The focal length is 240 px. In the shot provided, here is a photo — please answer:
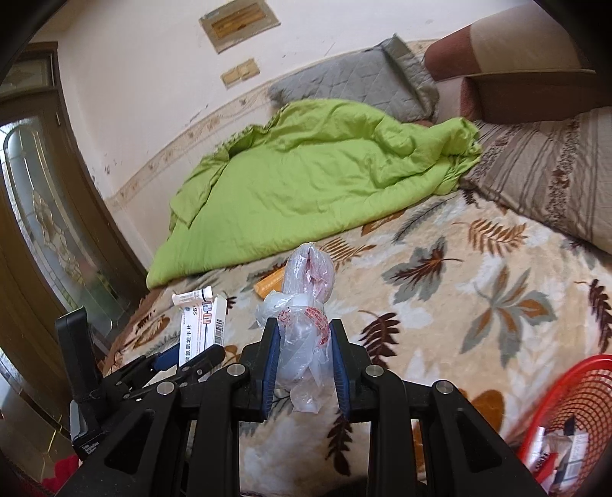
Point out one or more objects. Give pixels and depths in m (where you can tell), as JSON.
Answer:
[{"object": "crumpled clear plastic bag", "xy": [306, 325]}, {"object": "leaf-patterned bed", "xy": [477, 275], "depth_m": 0.298}, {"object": "red basket", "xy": [577, 401]}, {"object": "wooden door", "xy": [46, 229]}]

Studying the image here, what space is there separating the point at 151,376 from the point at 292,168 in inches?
27.94

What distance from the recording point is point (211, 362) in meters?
0.193

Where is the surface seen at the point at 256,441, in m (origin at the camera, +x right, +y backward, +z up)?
(-0.060, -0.236, -0.229)

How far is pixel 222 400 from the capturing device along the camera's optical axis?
6.1 centimetres

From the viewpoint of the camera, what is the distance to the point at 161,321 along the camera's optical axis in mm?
617

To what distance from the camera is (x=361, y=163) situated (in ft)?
2.194

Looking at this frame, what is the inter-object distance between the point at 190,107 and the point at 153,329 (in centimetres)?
98.4

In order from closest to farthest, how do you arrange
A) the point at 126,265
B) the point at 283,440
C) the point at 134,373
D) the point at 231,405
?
the point at 231,405 < the point at 134,373 < the point at 283,440 < the point at 126,265

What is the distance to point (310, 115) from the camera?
713 millimetres

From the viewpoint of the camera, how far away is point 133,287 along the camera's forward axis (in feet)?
3.620

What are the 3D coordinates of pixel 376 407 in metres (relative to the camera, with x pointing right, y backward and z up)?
(0.023, -0.061, -0.045)

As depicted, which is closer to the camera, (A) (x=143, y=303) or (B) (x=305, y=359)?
(B) (x=305, y=359)

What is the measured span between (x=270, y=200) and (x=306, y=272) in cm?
63.0

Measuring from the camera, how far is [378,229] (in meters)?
0.556

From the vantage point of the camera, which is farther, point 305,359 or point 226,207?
point 226,207

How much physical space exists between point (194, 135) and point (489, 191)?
118.0 cm

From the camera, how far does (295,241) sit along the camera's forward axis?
0.653 meters
